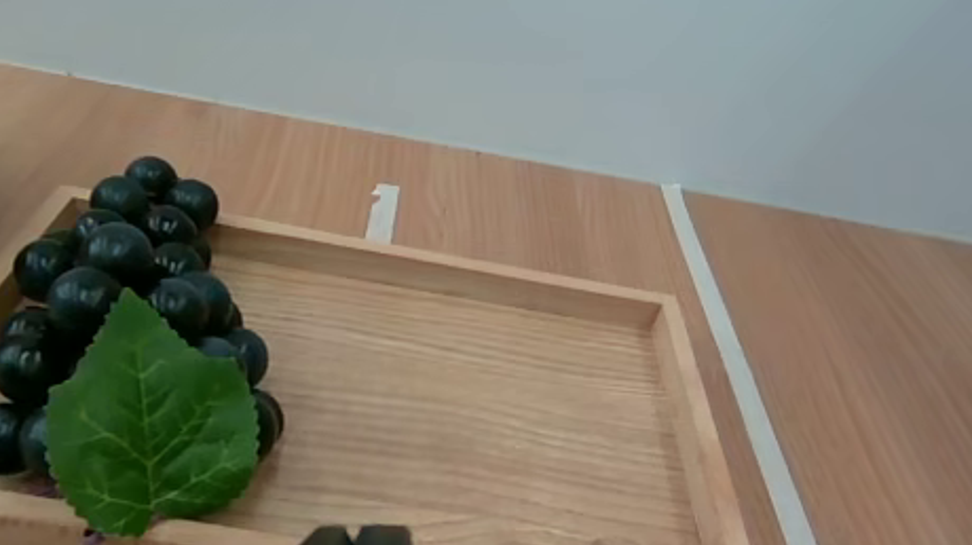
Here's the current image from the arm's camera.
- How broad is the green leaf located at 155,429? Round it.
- Maybe 5cm.
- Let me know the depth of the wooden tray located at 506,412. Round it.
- The camera is 30cm from the wooden tray located at 506,412.
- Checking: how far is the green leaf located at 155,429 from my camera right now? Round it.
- Approximately 21cm.
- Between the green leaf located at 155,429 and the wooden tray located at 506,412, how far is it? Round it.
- 13cm or so.
